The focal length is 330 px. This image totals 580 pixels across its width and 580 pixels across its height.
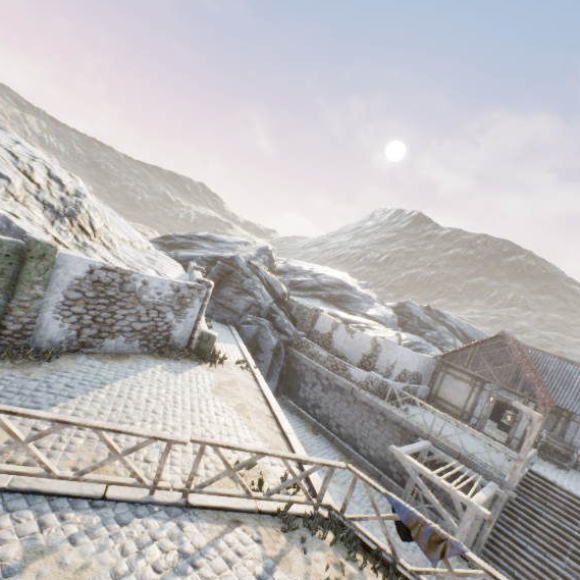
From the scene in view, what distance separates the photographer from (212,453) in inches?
306

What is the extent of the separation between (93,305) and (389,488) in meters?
15.2

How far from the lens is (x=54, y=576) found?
13.4ft

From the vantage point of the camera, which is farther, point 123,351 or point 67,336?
point 123,351

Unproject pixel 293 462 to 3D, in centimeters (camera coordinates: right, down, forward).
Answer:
(9, 466, 866)

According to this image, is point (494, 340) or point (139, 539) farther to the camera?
point (494, 340)

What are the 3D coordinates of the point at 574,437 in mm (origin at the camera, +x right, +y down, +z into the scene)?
(17777, 9284, 20185)

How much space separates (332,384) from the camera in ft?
64.5

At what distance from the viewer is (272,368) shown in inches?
841

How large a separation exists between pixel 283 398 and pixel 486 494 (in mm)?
12189

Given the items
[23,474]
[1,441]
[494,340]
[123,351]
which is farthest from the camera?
[494,340]

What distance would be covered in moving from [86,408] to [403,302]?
3916 cm

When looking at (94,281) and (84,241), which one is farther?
(84,241)

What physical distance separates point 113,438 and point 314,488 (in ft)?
15.5

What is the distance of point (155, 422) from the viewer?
8.14 m

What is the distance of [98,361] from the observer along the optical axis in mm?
10226

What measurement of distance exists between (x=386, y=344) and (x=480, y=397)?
6.09 metres

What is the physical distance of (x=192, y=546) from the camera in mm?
5178

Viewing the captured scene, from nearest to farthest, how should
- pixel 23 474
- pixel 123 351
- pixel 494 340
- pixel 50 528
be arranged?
pixel 50 528 < pixel 23 474 < pixel 123 351 < pixel 494 340

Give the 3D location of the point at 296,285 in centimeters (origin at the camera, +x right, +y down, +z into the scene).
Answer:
(63, -32, 3274)

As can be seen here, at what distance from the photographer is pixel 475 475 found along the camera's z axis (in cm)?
1294

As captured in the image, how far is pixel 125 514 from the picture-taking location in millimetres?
5319

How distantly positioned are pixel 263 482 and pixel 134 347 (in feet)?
23.8
